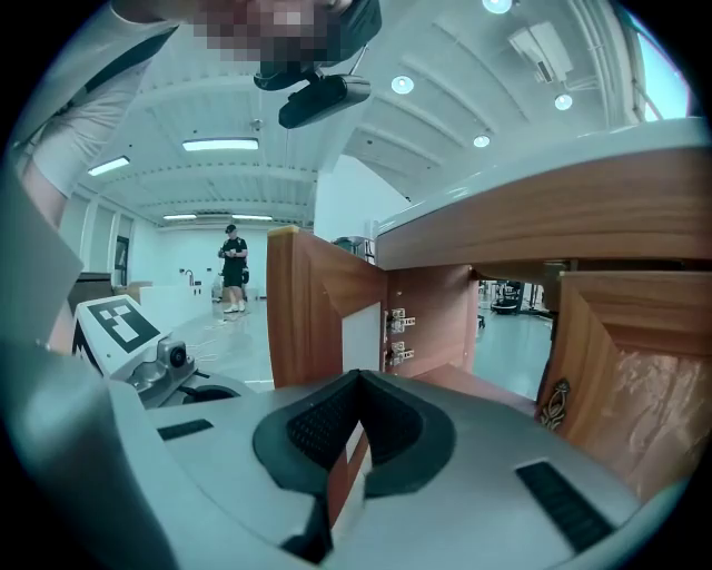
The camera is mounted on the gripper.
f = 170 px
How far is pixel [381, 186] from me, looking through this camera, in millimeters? About 4112 mm.
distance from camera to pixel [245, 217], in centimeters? Around 423.5 cm.
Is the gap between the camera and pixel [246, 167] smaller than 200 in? Yes
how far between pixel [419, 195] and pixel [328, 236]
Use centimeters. Close to 733.3 cm.
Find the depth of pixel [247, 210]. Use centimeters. It's 429.5 cm away.
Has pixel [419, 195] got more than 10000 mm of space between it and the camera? No
